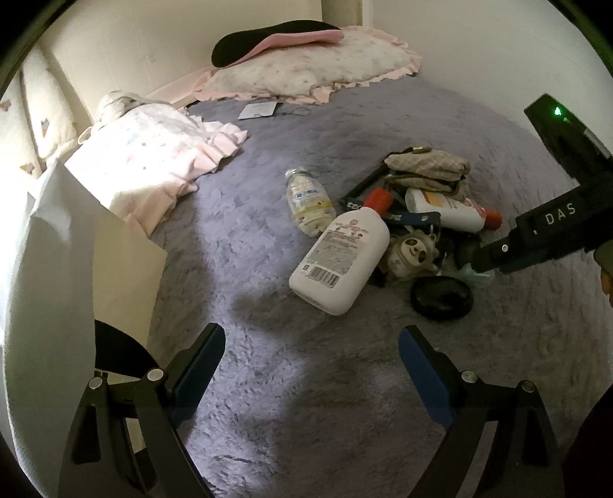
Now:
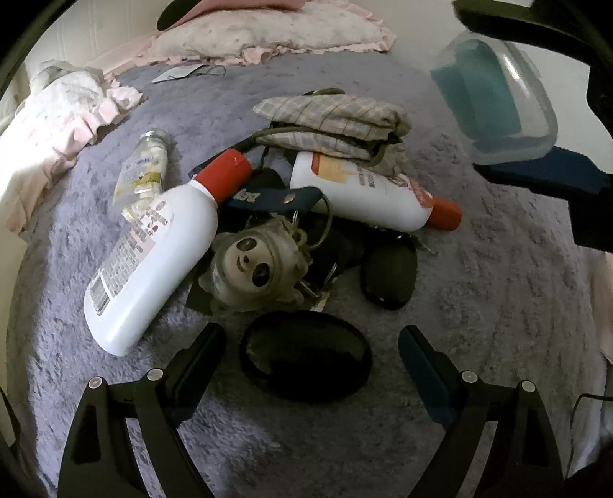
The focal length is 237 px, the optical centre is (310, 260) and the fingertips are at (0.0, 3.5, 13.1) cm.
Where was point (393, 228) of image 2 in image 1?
[467, 231]
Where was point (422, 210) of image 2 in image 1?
[481, 219]
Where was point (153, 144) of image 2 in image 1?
[308, 178]
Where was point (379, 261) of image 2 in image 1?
[463, 250]
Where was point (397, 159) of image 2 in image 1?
[464, 189]
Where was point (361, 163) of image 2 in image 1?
[446, 194]
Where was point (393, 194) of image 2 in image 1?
[466, 211]
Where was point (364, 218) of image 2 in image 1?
[453, 226]
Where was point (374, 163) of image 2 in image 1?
[454, 194]
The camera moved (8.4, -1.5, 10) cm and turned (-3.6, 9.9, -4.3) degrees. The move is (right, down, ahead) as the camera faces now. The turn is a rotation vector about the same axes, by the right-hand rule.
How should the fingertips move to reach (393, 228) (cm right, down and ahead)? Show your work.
In image 1: (467, 231)
Lens distortion: too large to triangulate
Depth by eye ≈ 14.0 cm
Right of the camera ≈ 5.2 cm
Down from the camera ≈ -2.0 cm
From the fingertips = (right, down, depth) − fingertips = (5.2, -2.0, 14.0) − (0.0, 3.5, 13.1) = (5.2, -5.5, 0.9) cm
Between the fingers? no
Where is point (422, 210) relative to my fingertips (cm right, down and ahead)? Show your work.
In image 1: (481, 219)
Lens distortion: too large to triangulate
Depth by eye ≈ 13.9 cm
Right of the camera ≈ 7.3 cm
Down from the camera ≈ -3.2 cm
From the fingertips = (right, down, depth) − fingertips = (7.3, -3.2, 13.9) − (0.0, 3.5, 13.1) = (7.3, -6.7, 0.8) cm
Between the fingers? no
